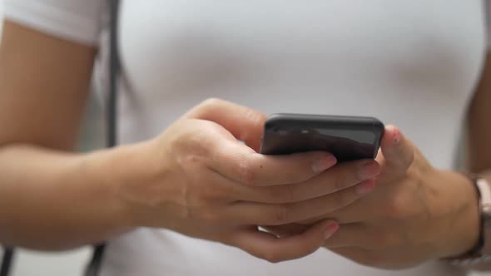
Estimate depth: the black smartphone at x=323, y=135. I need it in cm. 42.1 centimetres
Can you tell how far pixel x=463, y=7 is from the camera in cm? 61.9 centimetres
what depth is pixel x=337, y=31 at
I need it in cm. 59.8 centimetres
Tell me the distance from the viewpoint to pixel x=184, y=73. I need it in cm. 60.7 centimetres
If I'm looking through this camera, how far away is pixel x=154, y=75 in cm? 61.8 centimetres
